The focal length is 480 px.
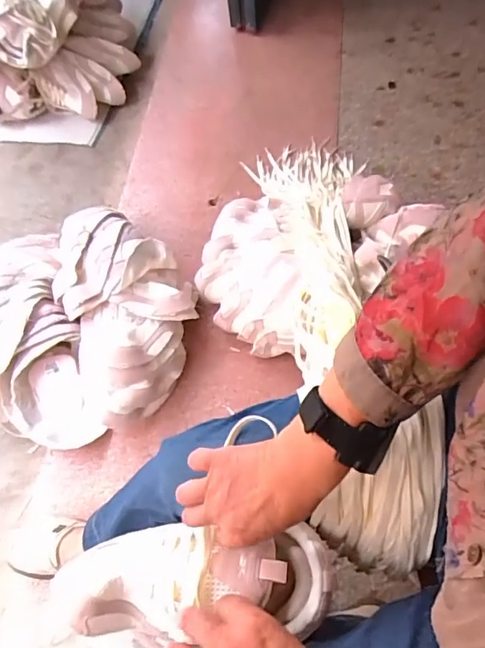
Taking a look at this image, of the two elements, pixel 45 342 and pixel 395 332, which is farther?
pixel 45 342

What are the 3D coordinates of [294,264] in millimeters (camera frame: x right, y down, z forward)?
(96, -106, 849)

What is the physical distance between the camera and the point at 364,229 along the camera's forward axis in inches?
36.70

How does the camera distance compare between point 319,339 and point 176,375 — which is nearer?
point 319,339

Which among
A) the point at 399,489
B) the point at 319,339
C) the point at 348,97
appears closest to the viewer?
the point at 399,489

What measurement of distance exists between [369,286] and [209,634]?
0.62m

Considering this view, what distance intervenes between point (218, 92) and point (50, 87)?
43.1 cm

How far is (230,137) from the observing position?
49.03 inches

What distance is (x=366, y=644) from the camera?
0.38m

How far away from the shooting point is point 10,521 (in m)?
0.87

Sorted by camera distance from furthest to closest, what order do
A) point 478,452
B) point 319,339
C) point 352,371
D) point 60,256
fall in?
point 60,256 → point 319,339 → point 352,371 → point 478,452

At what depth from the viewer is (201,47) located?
136.8cm

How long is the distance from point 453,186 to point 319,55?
22.42 inches

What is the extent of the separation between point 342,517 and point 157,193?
0.91 meters

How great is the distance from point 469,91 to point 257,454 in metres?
1.29

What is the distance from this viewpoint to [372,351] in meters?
0.31

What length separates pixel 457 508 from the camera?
291 millimetres

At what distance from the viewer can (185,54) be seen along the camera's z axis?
1.33 metres

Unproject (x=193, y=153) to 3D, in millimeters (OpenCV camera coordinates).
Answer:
(-119, -426, 1205)

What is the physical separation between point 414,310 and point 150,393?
2.125 ft

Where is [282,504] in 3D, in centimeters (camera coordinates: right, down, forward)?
(3.1, 13.3, 35.3)

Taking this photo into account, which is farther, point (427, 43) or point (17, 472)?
point (427, 43)

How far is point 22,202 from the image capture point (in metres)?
1.19
